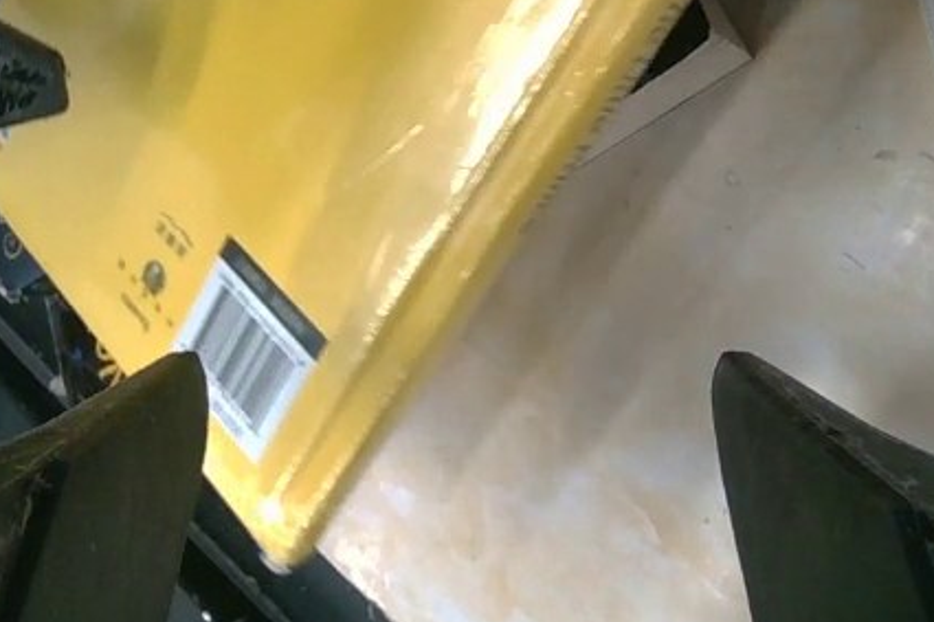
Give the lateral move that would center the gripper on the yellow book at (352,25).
left 20mm
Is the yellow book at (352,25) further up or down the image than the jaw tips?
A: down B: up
B: up
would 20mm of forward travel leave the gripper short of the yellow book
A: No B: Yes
B: Yes
